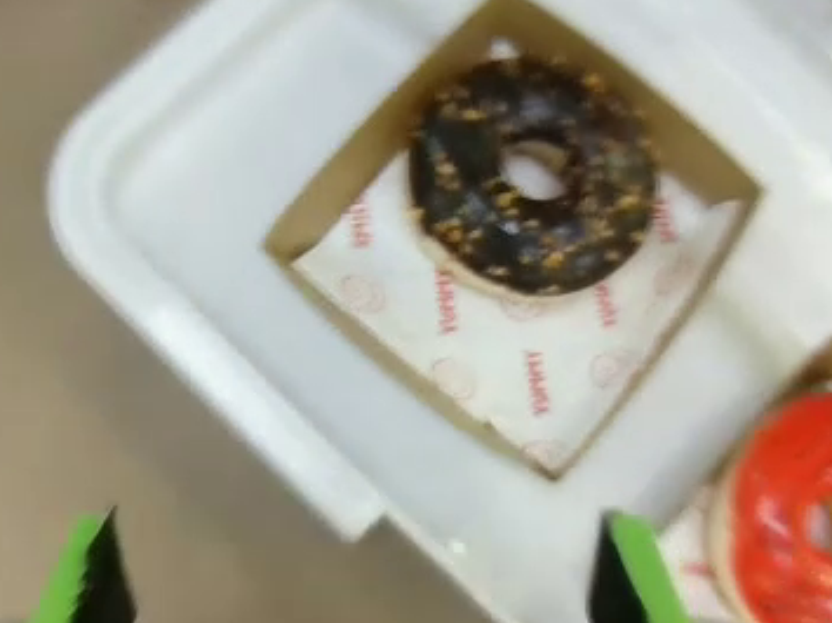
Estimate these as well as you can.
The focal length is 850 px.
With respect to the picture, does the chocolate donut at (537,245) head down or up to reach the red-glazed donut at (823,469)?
down
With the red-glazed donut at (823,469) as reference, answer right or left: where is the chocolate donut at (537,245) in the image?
left
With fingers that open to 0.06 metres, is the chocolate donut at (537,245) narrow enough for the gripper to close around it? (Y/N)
N
